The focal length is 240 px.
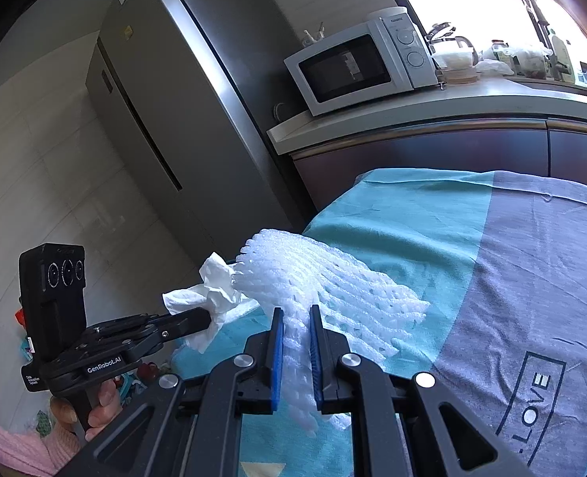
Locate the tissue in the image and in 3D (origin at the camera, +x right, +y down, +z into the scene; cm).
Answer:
(214, 294), at (-6.4, 4.4, 18.3)

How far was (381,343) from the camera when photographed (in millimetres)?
123

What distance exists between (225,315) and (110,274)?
1.338 meters

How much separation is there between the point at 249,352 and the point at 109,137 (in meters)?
1.584

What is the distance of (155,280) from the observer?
1.296m

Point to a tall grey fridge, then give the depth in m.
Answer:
(166, 101), 0.662 m

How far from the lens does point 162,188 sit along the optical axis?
1.073 m

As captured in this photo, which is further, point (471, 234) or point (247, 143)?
point (247, 143)

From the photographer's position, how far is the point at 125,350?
118 millimetres

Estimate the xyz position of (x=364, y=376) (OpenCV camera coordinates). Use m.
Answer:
(0.022, 0.043, 0.065)

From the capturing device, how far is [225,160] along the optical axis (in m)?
0.729

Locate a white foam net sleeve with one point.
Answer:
(332, 286)

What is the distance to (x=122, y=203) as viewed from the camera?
3.775 feet

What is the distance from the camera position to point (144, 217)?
1256 millimetres

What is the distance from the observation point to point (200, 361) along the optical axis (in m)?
0.233

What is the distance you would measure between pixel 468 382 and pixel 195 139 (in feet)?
2.873

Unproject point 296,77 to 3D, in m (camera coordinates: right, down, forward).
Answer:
(0.009, -0.565, 0.717)

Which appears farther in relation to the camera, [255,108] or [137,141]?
[137,141]

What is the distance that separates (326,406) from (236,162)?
736 millimetres

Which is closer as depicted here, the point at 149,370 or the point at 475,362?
the point at 475,362
